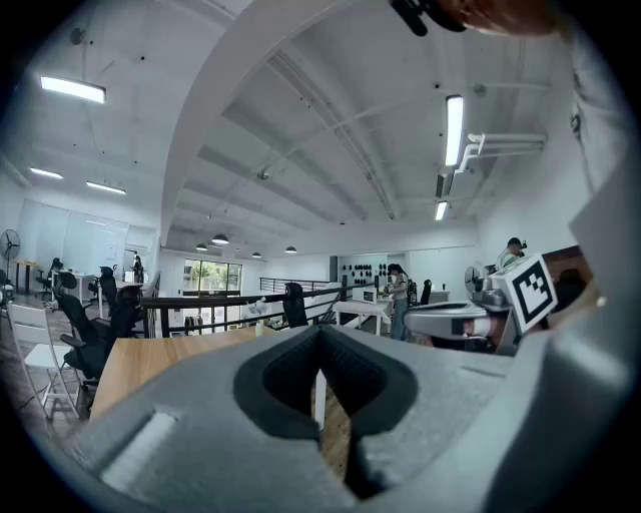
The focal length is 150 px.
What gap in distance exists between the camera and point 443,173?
1.684m

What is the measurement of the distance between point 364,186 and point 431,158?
64.91 inches

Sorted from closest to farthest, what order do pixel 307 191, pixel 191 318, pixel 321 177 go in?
1. pixel 321 177
2. pixel 307 191
3. pixel 191 318

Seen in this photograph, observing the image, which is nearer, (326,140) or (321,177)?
(326,140)

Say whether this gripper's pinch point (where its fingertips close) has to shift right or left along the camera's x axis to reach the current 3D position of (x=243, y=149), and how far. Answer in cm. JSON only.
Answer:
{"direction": "left", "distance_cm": 140.7}

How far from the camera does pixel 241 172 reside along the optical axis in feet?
9.303

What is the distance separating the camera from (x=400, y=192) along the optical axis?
11.231 feet

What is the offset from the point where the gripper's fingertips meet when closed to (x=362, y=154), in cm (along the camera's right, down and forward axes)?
(65.8, -163.0, 196.3)

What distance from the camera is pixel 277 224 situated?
5923 millimetres

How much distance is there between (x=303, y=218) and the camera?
221.73 inches

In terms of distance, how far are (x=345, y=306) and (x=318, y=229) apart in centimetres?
448.9

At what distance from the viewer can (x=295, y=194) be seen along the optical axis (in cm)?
403.7

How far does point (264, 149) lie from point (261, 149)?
0.189ft

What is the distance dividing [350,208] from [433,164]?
257.1cm

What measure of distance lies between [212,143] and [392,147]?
311.3 cm

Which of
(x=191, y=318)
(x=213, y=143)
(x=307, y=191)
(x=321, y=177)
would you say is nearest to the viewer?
(x=213, y=143)

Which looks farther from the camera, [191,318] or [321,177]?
[191,318]

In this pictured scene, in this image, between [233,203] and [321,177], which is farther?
[233,203]

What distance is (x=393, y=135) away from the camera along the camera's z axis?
71.07 inches

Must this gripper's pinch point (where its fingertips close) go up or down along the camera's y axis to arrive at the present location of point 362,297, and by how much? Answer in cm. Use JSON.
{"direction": "down", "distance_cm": 66.0}

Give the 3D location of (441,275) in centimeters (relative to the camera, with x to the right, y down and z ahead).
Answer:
(374.3, 62.0, 390.4)

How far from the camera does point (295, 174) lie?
3106 mm

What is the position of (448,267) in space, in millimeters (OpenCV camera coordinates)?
(3935, 370, 3804)

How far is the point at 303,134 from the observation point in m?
2.024

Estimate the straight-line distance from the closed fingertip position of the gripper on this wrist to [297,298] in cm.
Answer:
148.7

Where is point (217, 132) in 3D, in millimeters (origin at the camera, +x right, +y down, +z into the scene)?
(-1664, -2003, 1782)

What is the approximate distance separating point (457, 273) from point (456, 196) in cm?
238.1
